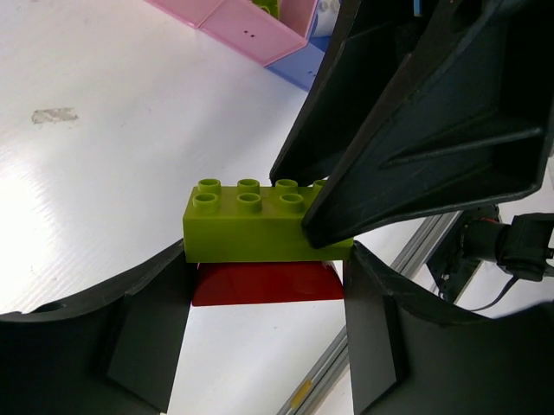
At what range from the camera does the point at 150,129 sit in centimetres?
29.5

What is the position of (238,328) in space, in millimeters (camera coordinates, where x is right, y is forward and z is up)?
(-41, 363, -126)

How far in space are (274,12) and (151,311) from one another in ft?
1.03

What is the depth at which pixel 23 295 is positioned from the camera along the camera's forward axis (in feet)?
0.85

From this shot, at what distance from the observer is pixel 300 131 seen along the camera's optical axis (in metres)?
0.14

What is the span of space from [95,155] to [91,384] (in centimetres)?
24.6

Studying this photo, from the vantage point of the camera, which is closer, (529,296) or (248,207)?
(248,207)

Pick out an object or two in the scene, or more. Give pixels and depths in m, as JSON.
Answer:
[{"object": "lime green lego", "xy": [252, 227], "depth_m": 0.123}, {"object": "red lego", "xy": [267, 283], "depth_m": 0.136}]

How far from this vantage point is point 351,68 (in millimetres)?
131

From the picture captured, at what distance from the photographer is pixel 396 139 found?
0.346ft

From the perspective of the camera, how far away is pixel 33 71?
0.25 metres

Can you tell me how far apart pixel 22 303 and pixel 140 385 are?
233 mm

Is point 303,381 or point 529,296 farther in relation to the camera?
point 529,296

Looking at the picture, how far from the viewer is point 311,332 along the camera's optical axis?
0.42m

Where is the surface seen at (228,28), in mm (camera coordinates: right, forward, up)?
(-43, 294, 158)

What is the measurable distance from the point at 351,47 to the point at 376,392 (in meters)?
0.12

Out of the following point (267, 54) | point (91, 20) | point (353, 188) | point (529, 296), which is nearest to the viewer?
point (353, 188)

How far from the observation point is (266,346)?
0.38 meters
